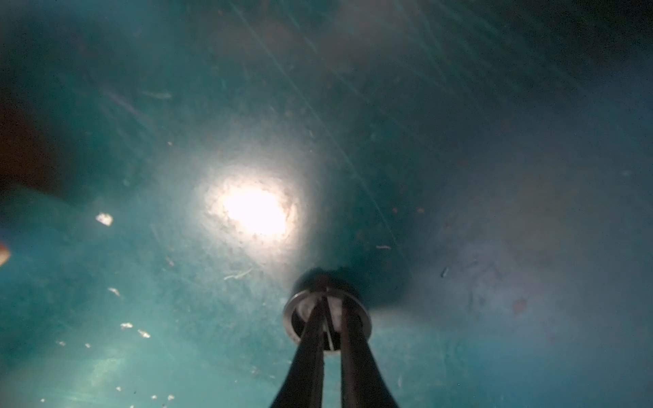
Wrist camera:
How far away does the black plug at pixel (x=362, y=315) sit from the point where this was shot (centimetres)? 9.0 centimetres
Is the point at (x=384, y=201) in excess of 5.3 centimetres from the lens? Yes
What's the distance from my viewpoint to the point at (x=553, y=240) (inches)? 3.0 inches
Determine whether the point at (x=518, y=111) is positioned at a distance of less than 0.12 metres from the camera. Yes
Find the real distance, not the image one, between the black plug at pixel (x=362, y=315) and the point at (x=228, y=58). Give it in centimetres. 9.6 centimetres
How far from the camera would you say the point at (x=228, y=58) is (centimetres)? 6.9 centimetres
